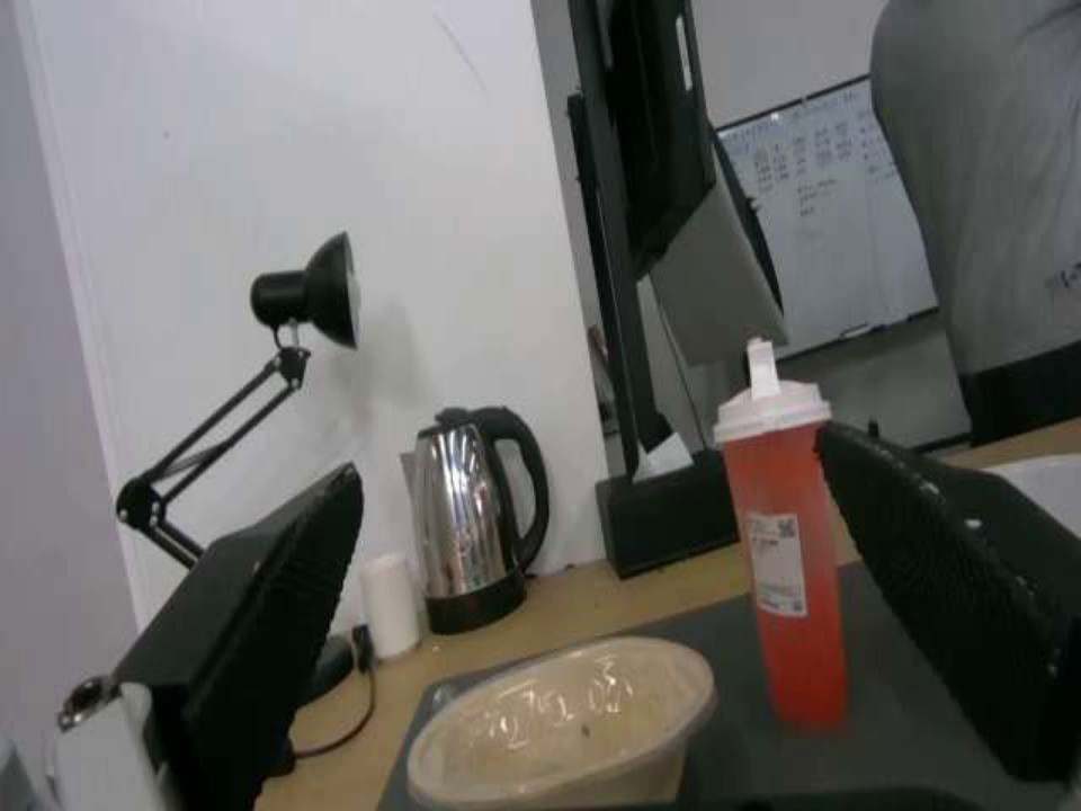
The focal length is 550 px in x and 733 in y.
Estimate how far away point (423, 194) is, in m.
0.918
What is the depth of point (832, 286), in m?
2.812
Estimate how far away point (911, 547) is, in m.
0.092
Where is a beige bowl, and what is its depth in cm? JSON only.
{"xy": [563, 721], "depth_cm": 43.5}
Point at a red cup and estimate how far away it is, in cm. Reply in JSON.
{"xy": [789, 563], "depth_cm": 40.5}
